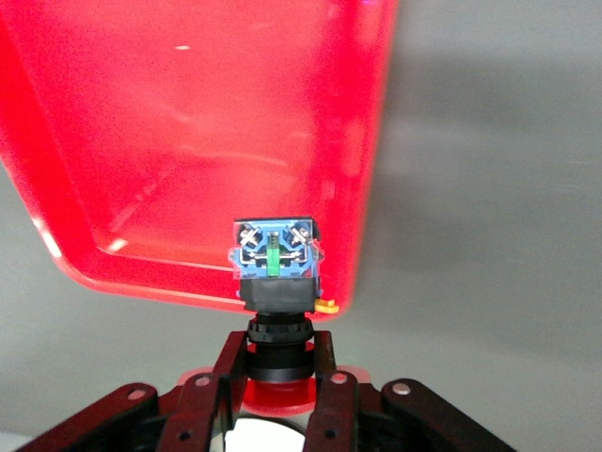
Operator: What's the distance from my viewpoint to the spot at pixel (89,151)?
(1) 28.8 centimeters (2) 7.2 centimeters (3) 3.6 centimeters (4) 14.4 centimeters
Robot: (1) 28.8 centimeters
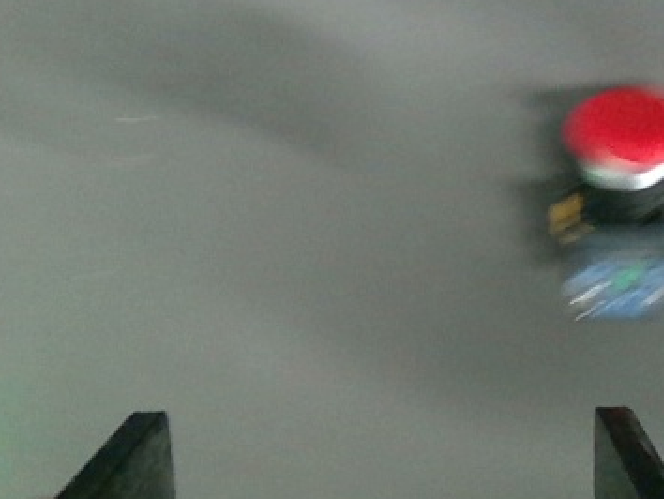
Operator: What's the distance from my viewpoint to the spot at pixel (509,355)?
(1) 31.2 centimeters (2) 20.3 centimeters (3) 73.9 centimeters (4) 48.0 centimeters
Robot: (1) 31.2 centimeters
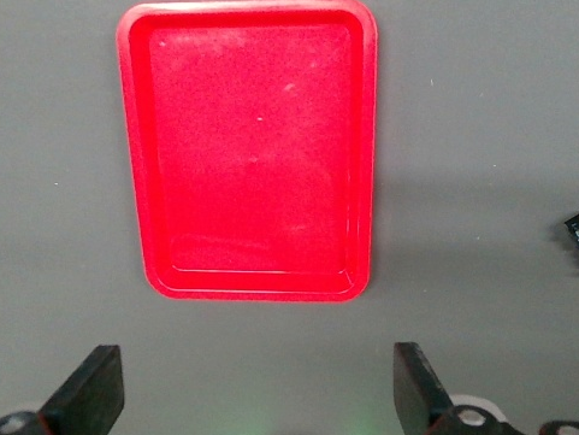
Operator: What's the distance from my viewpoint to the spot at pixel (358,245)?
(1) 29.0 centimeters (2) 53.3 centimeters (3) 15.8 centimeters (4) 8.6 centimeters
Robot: (2) 53.3 centimeters
